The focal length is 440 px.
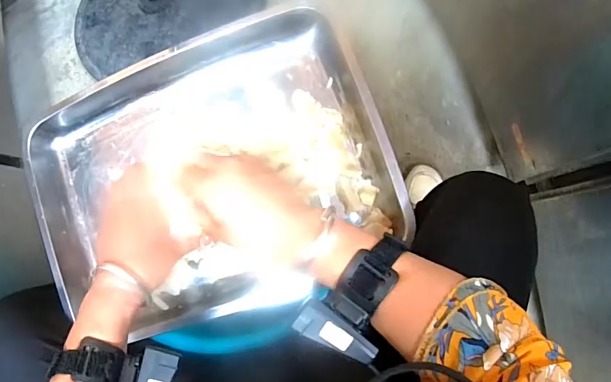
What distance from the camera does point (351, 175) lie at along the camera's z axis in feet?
1.537

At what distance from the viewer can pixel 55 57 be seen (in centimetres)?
89.6

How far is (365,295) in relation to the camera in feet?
1.033

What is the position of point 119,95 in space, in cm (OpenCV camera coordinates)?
(-22.0, -12.6, 50.0)

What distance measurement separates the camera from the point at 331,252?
0.324 meters

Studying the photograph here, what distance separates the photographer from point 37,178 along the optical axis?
45.8cm

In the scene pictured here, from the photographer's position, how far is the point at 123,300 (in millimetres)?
312

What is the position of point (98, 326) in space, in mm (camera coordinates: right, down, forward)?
(-155, 98, 293)

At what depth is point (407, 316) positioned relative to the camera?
302 mm

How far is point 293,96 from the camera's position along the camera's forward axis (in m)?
0.475

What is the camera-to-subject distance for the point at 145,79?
501 millimetres

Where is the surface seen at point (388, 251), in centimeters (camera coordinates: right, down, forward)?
(6.2, 4.3, 32.3)
